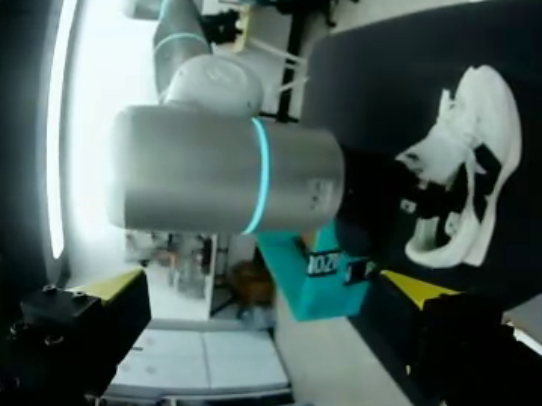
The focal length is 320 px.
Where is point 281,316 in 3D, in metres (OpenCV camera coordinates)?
(0.115, 1.236, 3.313)

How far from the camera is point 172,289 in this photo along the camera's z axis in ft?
12.535

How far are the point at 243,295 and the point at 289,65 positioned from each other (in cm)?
262.4

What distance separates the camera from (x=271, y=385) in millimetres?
2841

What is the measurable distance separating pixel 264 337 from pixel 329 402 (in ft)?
4.732

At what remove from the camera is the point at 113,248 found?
3520 mm

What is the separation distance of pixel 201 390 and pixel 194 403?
191 mm

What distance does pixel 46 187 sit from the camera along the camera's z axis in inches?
101.03

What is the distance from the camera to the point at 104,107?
287.8cm

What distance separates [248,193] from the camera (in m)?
0.224

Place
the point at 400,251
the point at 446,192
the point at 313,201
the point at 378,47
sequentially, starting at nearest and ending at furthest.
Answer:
1. the point at 313,201
2. the point at 446,192
3. the point at 400,251
4. the point at 378,47

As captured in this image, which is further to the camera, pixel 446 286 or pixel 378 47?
pixel 378 47

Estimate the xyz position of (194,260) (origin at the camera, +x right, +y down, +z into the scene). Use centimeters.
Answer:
(-88.2, 67.9, 358.7)

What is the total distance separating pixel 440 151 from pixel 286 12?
8.657 ft

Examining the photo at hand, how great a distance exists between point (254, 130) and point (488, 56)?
40.2 centimetres

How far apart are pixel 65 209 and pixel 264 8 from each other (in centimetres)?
318.7

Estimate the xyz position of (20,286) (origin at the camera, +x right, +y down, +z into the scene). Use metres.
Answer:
(-3.095, 1.182, 2.998)

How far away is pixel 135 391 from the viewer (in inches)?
97.10

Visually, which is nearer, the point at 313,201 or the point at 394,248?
the point at 313,201

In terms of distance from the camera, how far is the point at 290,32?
3.055 meters

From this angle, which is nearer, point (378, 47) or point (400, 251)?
point (400, 251)

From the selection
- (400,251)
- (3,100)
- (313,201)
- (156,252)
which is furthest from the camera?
(156,252)

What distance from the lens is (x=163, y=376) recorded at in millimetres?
2650
